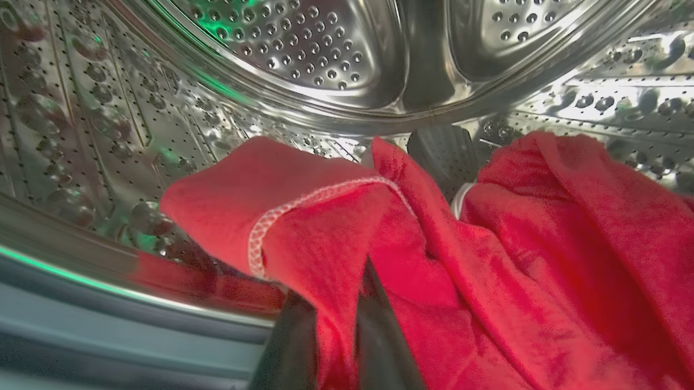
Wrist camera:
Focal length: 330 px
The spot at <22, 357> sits 100 millimetres from the camera.
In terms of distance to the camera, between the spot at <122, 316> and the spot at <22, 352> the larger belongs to the spot at <122, 316>.
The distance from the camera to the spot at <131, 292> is 132 millimetres.
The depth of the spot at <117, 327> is 125 millimetres.
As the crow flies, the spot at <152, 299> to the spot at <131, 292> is 9 millimetres.
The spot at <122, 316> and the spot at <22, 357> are 33 millimetres apart.
